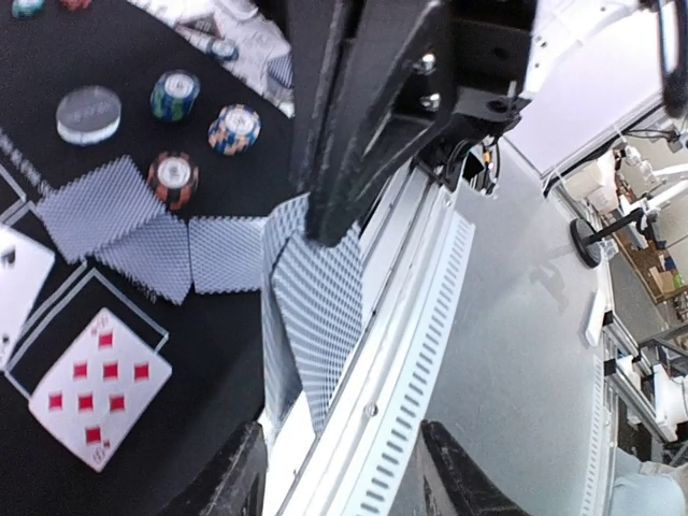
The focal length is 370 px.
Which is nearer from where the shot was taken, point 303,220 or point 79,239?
point 303,220

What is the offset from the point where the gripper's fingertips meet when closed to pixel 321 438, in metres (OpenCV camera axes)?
(-0.014, 0.081, 0.148)

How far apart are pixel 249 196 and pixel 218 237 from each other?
0.171 feet

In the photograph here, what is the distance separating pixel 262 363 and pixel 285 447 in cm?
6.2

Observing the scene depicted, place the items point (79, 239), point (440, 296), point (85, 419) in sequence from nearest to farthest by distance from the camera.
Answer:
point (85, 419) < point (79, 239) < point (440, 296)

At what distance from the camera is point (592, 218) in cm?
78.4

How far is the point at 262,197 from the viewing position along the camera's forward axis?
309 millimetres

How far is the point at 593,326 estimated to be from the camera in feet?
1.71

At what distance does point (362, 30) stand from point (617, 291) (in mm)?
3822

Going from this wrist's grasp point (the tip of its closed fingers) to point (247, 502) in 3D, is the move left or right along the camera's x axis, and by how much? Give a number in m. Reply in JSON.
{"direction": "left", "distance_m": 0.018}

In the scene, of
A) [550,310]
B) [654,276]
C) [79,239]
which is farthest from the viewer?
[654,276]

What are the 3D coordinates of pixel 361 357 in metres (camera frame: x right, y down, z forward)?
(0.017, 0.084, 0.288)

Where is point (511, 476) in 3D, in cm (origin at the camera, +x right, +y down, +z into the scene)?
(17.8, 23.4, 30.6)

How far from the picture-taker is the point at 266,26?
0.44 metres

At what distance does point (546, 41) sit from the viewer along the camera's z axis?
12.62 inches

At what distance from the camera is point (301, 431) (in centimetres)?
23.7

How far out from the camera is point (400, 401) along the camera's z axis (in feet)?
0.94

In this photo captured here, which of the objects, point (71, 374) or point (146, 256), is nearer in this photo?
point (71, 374)

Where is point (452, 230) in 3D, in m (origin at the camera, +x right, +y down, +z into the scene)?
(0.133, -0.027, 0.425)

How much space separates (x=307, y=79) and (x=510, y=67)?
0.235 feet

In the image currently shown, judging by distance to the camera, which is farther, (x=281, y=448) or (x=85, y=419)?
(x=281, y=448)

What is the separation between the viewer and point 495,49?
10.3 cm

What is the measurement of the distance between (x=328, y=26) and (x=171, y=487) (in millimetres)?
246

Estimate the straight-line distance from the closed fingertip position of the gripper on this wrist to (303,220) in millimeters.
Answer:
63

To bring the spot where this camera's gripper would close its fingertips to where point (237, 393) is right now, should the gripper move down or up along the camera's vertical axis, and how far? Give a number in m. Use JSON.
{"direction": "down", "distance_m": 0.042}

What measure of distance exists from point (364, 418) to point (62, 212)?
274 mm

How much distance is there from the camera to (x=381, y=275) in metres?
0.34
